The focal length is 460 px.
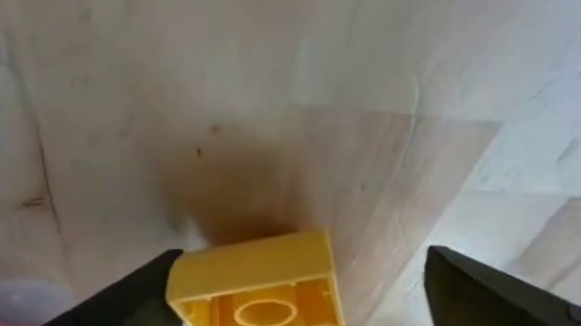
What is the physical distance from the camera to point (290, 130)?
0.290 feet

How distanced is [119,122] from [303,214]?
46mm

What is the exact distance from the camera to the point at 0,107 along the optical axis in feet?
0.254

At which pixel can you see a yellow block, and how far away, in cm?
[263, 314], 9.8 cm

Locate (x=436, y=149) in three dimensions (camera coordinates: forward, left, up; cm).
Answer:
(9.6, -3.0, 0.3)

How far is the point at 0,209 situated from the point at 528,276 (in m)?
0.145

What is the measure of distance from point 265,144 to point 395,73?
0.090 ft

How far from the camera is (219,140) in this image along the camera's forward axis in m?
0.088

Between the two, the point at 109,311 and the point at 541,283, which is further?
the point at 541,283

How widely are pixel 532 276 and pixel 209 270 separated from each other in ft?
0.344

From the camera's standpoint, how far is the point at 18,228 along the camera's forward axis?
100 mm

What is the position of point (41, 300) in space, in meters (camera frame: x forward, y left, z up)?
(0.121, 0.069, -0.038)

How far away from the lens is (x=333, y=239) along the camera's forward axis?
0.379 ft

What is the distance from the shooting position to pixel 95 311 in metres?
0.071

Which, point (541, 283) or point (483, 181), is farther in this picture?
point (541, 283)

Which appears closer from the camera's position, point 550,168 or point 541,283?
point 550,168

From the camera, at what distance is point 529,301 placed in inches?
2.97

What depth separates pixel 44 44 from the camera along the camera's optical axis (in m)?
0.071
